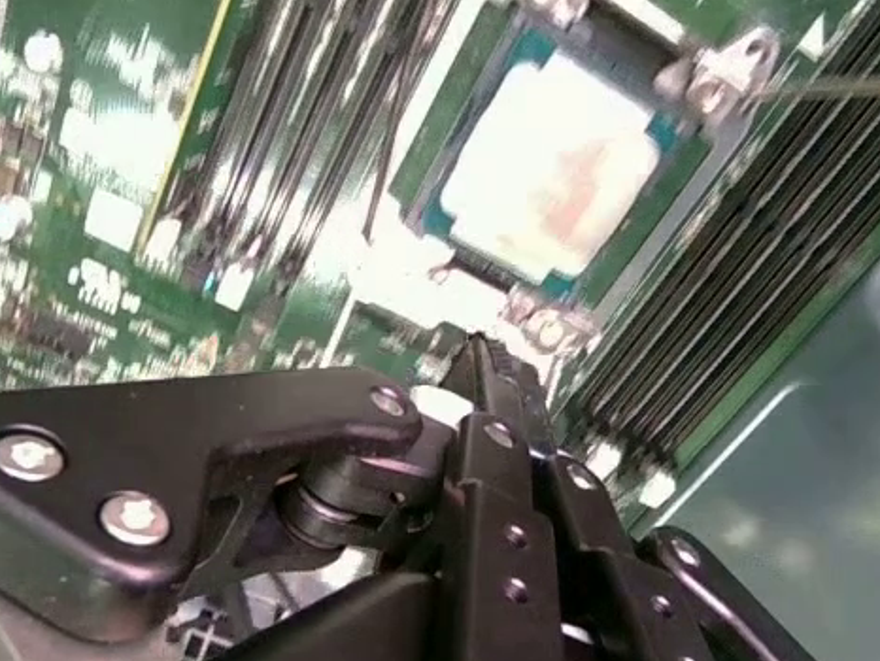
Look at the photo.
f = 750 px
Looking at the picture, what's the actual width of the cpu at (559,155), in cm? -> roughly 4.4 cm
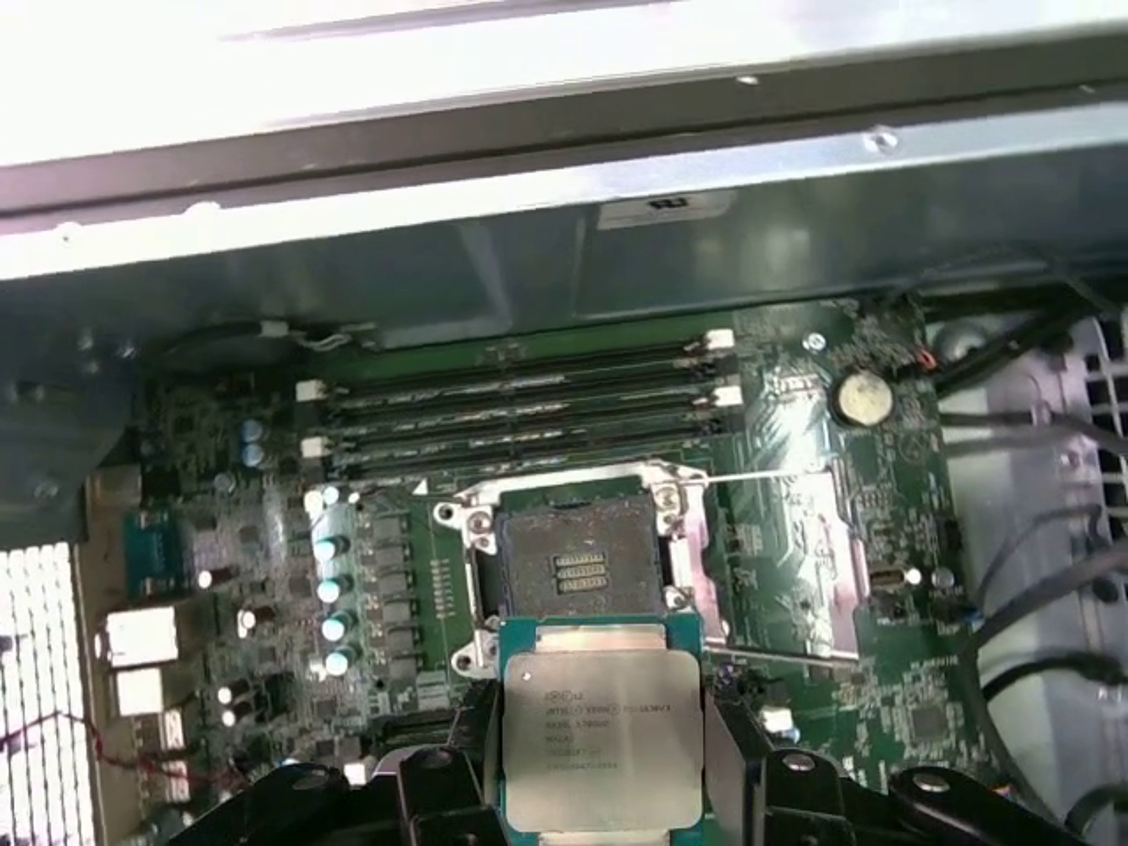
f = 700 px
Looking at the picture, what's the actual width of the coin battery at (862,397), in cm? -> roughly 2.2 cm
